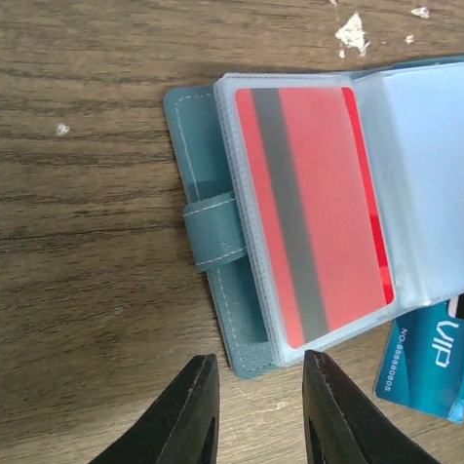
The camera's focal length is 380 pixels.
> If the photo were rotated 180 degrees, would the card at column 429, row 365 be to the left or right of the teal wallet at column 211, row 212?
left
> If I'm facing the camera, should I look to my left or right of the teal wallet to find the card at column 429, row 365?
left
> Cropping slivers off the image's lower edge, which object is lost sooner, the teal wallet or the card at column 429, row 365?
the card
